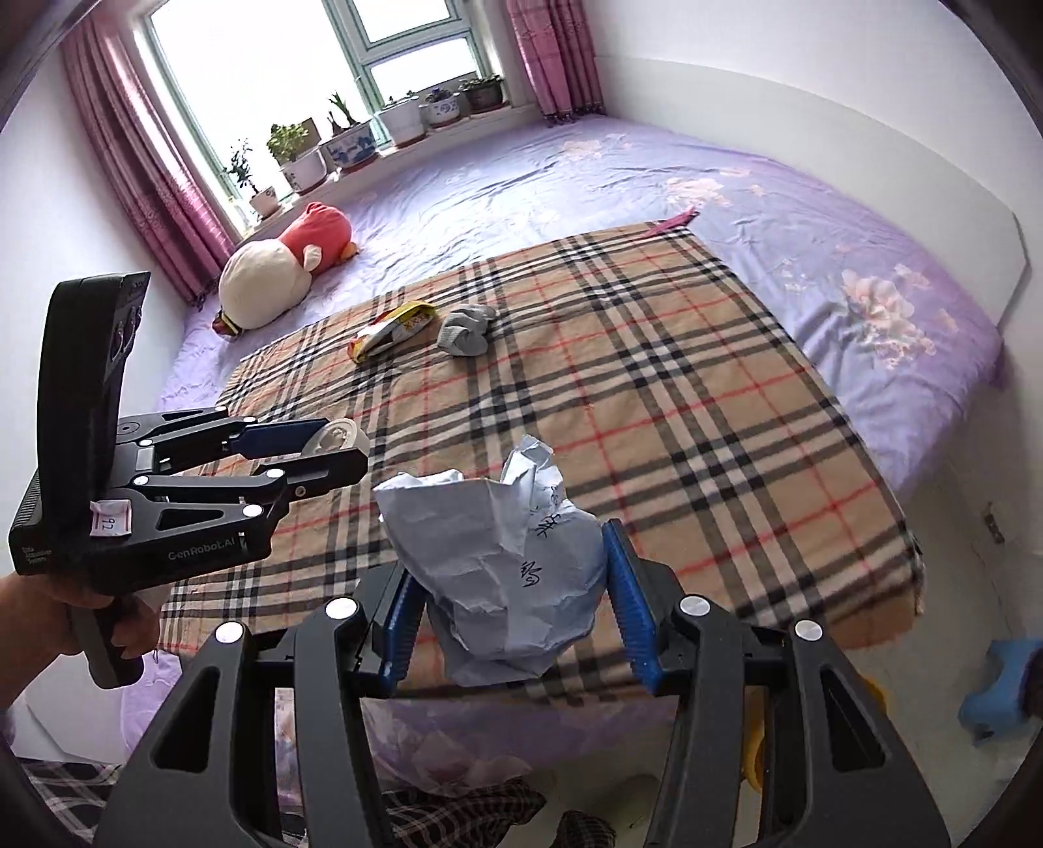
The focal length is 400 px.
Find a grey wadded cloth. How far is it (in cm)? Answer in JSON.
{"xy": [461, 336], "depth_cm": 28.4}
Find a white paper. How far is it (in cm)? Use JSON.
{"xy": [508, 560], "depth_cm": 8.6}
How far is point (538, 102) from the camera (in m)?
1.402
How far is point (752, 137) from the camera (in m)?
0.857
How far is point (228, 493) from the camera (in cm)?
12.1
